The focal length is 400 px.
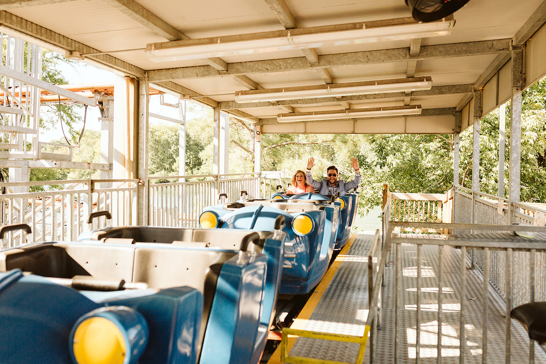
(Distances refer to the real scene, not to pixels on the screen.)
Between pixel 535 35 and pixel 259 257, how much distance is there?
3.60m

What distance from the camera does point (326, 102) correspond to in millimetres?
7844

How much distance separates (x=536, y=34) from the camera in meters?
3.71

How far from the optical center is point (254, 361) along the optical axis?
1.93 metres

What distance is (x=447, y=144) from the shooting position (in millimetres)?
15797

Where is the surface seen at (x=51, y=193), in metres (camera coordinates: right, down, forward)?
(-2.15, 0.11, 3.88)

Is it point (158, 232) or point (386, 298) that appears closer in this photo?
point (158, 232)

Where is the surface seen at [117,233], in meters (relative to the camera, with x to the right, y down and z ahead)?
(-1.00, 0.33, 2.57)

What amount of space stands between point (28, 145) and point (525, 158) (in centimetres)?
2086

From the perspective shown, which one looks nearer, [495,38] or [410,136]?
[495,38]

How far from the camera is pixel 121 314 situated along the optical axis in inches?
40.1

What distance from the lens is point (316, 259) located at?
11.7 feet

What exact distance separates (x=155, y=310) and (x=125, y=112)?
498 centimetres

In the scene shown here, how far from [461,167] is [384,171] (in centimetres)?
393

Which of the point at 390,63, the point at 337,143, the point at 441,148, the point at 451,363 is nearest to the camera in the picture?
the point at 451,363

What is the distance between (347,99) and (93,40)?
4.71m

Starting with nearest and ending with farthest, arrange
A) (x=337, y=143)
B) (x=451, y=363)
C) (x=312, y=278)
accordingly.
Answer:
(x=451, y=363), (x=312, y=278), (x=337, y=143)

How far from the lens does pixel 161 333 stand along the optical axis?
1.15m

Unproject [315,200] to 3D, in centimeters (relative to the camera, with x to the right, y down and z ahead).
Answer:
(52, 23, 484)

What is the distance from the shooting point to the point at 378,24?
3.36m

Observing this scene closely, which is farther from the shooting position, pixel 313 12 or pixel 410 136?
pixel 410 136

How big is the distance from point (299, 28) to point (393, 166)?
14.8 metres

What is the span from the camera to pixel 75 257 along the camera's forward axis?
202 cm
